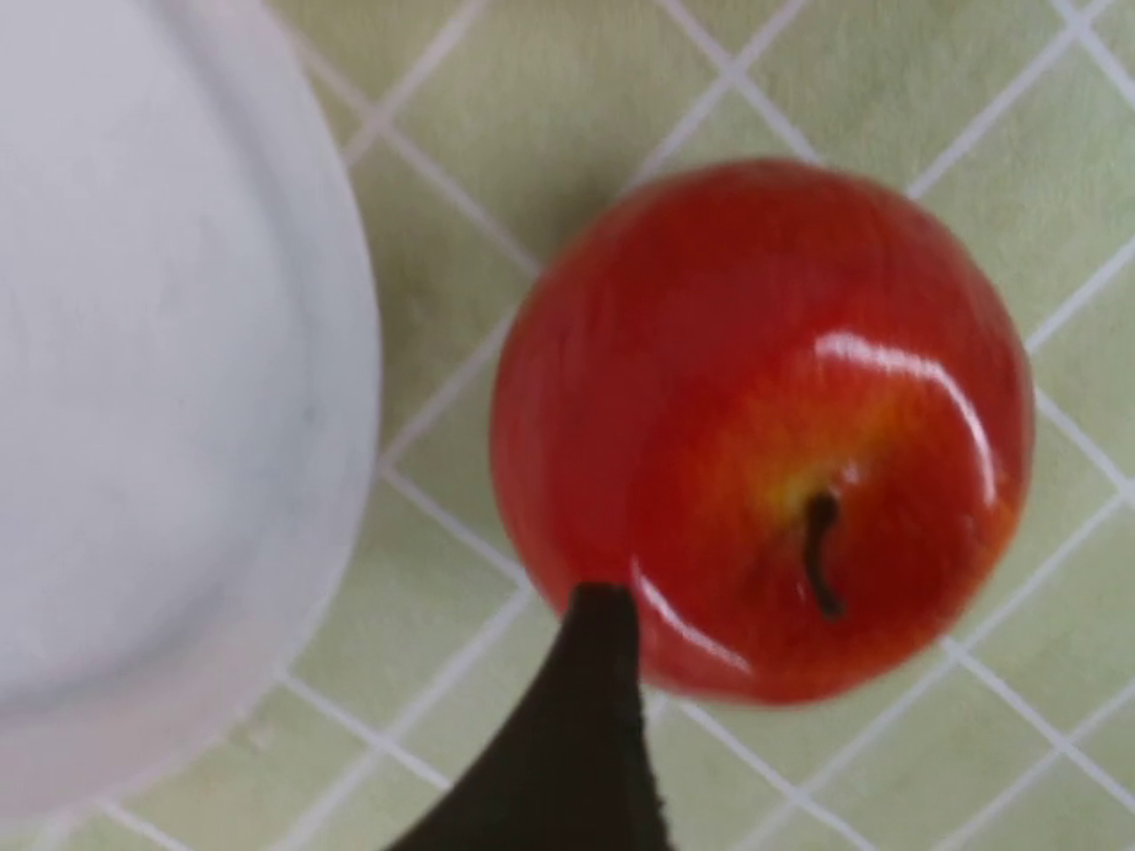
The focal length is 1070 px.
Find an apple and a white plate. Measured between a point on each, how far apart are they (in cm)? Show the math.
Apple: at (763, 398), depth ≈ 13.2 cm
White plate: at (190, 318), depth ≈ 18.9 cm
Offset in the image plane ≈ 9.1 cm
Depth offset = 18.9 - 13.2 = 5.7 cm
Straight-line distance = √(offset in the image plane² + depth offset²) = √(9.1² + 5.7²) = 10.7 cm
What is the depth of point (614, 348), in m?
0.137
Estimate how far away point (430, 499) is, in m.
0.208
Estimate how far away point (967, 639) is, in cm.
23.0
